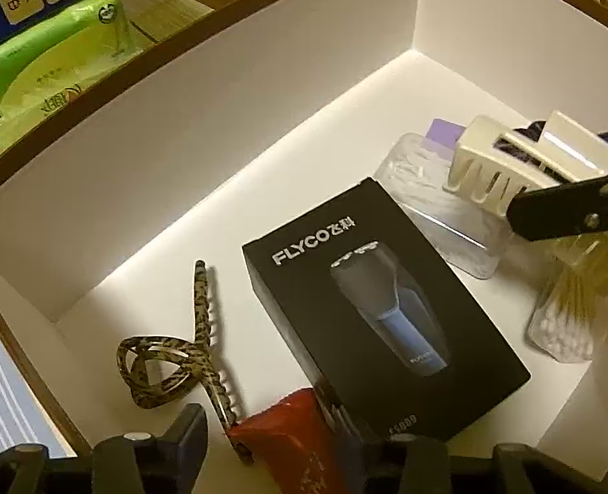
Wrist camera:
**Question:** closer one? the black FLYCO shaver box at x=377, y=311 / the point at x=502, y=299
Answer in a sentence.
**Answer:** In the comparison between the black FLYCO shaver box at x=377, y=311 and the point at x=502, y=299, the closer to the camera is the black FLYCO shaver box at x=377, y=311.

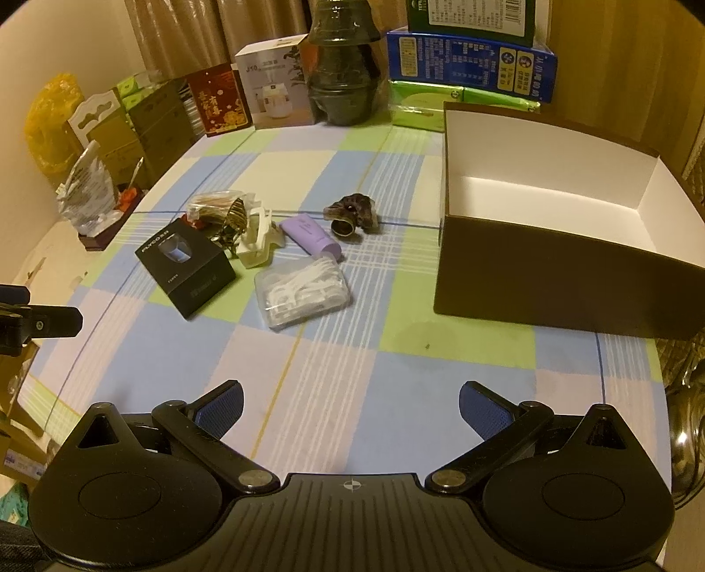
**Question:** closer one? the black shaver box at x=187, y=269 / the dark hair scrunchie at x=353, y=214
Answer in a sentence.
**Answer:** In the comparison between the black shaver box at x=187, y=269 and the dark hair scrunchie at x=353, y=214, the closer to the camera is the black shaver box.

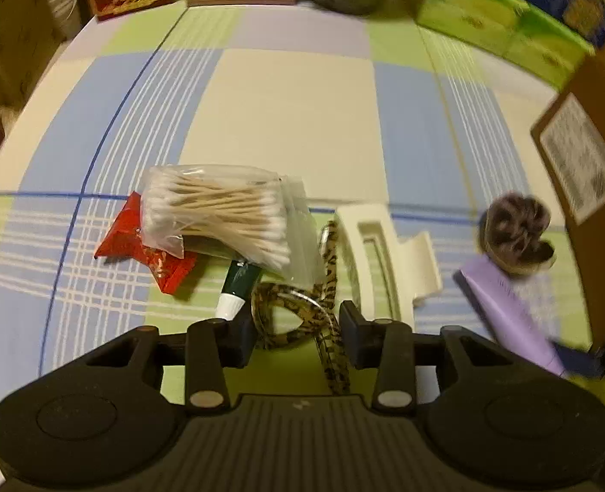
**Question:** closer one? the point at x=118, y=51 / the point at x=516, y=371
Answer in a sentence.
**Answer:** In the comparison between the point at x=118, y=51 and the point at x=516, y=371, the closer to the camera is the point at x=516, y=371.

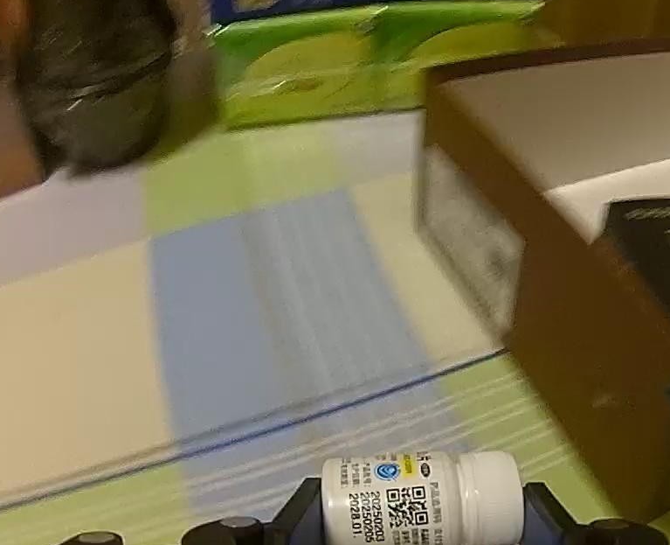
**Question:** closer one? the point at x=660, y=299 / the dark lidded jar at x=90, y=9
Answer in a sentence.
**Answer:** In the comparison between the point at x=660, y=299 and the dark lidded jar at x=90, y=9, the closer to the camera is the point at x=660, y=299.

